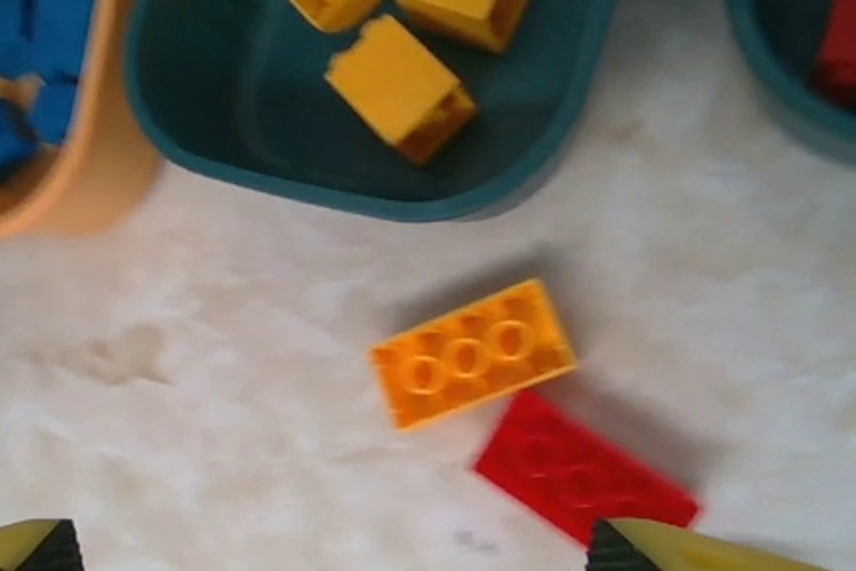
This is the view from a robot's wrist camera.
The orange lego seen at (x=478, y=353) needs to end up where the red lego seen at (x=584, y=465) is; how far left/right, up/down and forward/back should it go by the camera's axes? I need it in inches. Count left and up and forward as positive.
(-1.2, -1.3, -0.8)
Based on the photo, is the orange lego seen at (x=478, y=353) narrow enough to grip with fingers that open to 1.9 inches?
yes
